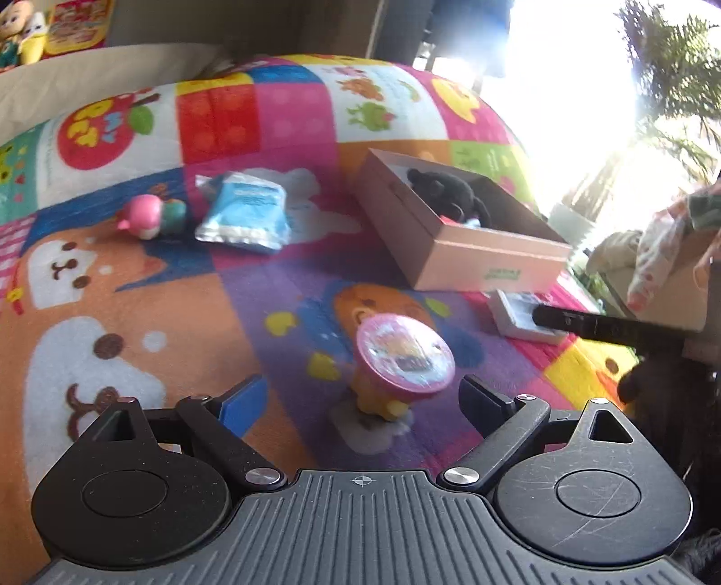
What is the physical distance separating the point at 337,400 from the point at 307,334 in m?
0.05

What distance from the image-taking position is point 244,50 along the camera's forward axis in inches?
29.13

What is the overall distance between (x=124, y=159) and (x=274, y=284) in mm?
258

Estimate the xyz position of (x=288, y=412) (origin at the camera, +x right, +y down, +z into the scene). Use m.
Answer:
(-0.040, 0.063, 0.173)

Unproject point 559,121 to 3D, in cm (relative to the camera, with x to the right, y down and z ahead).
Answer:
(136.9, -122.2, 182.1)

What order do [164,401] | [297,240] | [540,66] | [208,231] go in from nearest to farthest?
[164,401], [208,231], [297,240], [540,66]

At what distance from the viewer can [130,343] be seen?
0.17 meters

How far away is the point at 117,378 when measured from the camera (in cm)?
15.2

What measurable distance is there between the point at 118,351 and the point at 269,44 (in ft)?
3.47

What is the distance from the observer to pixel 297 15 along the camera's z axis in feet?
2.56

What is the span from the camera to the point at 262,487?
0.196ft

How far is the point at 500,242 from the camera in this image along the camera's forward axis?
284mm

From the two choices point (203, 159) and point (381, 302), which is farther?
point (203, 159)

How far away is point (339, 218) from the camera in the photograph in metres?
0.37

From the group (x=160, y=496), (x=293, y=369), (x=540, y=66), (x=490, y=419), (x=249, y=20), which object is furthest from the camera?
(x=540, y=66)

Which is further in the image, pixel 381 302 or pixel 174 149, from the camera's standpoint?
pixel 174 149

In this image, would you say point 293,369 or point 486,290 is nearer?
point 293,369

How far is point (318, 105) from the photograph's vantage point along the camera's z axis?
15.16 inches

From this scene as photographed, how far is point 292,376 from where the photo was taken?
0.19 meters

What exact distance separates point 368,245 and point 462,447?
21.8cm

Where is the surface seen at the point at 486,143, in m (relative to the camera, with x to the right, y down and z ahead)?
(0.230, -0.284, 0.546)

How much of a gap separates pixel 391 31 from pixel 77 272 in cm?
104.3

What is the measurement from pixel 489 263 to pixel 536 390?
12.4 cm
